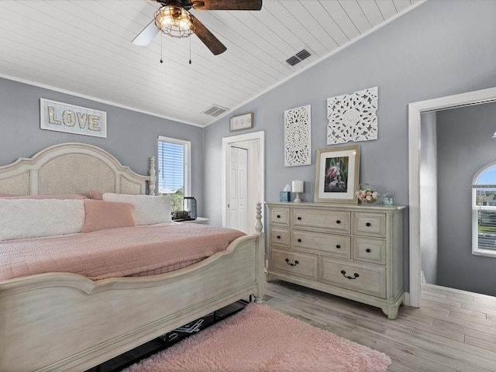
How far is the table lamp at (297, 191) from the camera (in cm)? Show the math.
Opposite edges: (297, 180), (297, 202)
Real size: about 29.0 cm
Size in pixels = 202 - 180 = 22 px
Focal length: about 270 px
Depth = focal length * real size / size in pixels = 270 * 29.0 / 22 = 355.9 cm
